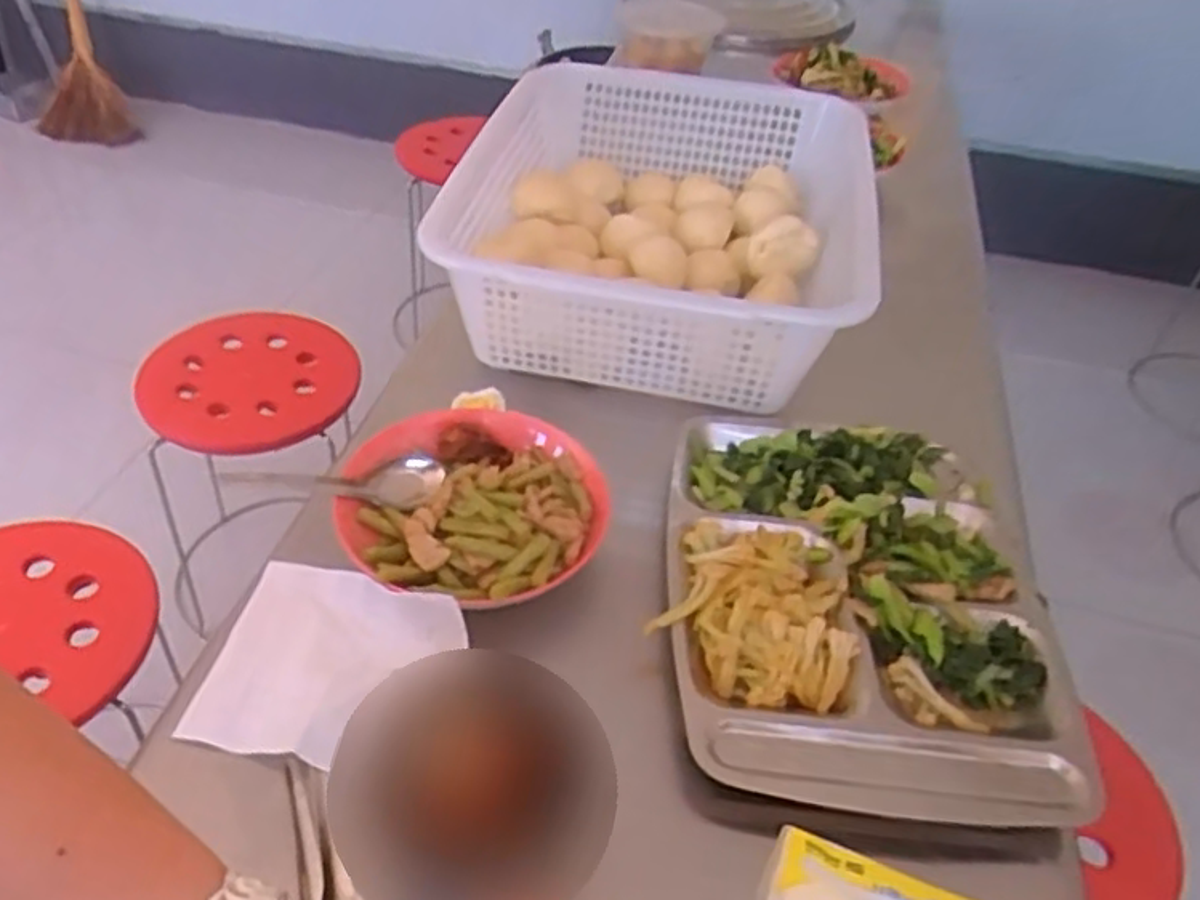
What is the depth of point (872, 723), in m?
0.62
